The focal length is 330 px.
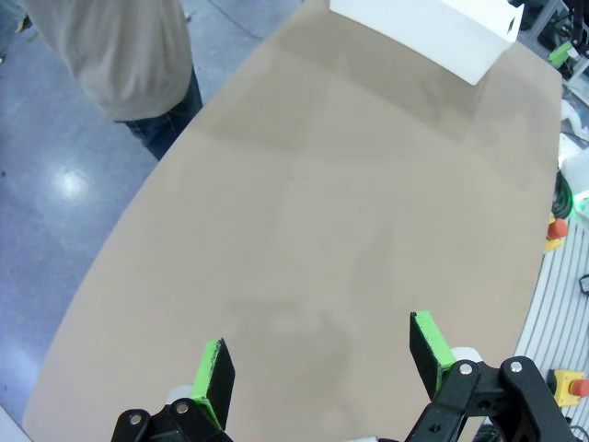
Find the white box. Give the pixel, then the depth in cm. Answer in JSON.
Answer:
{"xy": [433, 31], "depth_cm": 48.1}

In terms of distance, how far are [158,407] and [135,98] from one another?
0.552 meters

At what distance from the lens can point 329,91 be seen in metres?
0.502

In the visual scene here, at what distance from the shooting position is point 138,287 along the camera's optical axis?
40.4 cm

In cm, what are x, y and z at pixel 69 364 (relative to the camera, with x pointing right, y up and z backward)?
(-32.9, -17.7, -36.8)

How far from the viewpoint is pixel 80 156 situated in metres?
1.379

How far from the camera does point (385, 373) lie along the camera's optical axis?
1.306ft

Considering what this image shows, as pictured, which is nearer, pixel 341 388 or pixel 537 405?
pixel 537 405

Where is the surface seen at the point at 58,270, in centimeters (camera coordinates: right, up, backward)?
(-110.8, -14.2, -123.1)

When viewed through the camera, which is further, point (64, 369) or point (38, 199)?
point (38, 199)

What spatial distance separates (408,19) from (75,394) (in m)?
0.808

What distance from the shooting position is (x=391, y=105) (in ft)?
1.659

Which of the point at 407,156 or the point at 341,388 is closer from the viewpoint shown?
the point at 341,388

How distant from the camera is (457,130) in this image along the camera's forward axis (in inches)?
19.88

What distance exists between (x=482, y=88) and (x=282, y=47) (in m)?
0.391

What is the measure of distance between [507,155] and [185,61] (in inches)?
25.77

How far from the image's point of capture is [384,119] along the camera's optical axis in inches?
19.55

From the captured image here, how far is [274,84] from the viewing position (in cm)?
49.5
